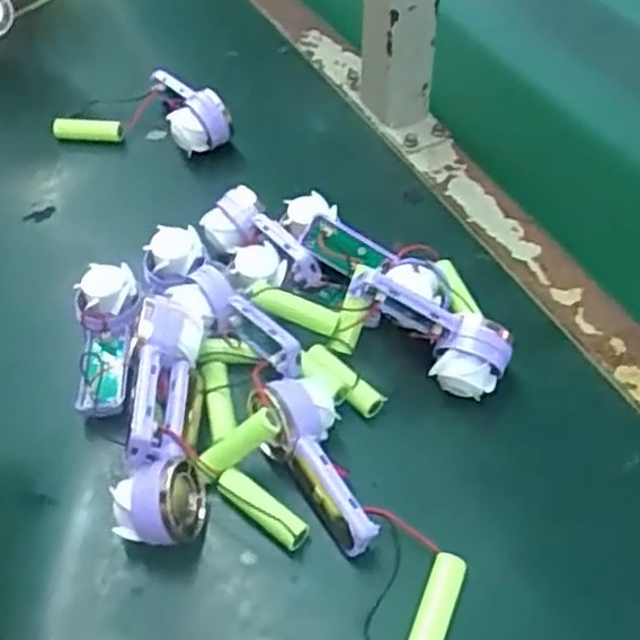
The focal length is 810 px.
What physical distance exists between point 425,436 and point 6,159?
40.3cm

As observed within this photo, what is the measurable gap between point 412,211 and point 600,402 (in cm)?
18.5

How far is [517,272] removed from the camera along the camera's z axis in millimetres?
508

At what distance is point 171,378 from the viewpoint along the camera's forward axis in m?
0.416

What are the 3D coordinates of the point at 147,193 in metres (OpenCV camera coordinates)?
(-0.127, -0.093, 0.586)

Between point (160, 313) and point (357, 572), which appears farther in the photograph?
point (160, 313)

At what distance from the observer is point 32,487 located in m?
0.412

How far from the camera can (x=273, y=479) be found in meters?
0.408

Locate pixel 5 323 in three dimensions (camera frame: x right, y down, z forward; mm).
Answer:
(-205, 3, 519)

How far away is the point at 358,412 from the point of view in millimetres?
433

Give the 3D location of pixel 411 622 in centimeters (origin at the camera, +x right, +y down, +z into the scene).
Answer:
(4.0, 13.2, 35.4)

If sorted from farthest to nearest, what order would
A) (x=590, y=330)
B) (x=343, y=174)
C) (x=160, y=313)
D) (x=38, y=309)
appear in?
(x=343, y=174), (x=38, y=309), (x=590, y=330), (x=160, y=313)

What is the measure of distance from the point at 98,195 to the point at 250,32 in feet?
0.807

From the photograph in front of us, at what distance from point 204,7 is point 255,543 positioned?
1.999 feet

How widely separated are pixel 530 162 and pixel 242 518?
47.0cm

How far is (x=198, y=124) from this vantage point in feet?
1.875

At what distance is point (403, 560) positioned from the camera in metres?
0.380

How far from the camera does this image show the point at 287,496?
15.88 inches

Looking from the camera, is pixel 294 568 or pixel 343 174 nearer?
pixel 294 568

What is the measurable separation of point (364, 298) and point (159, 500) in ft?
0.478

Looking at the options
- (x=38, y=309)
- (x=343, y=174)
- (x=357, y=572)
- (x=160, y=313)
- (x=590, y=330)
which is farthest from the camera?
(x=343, y=174)

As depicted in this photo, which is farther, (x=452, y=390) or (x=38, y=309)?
(x=38, y=309)

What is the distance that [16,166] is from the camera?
616 millimetres
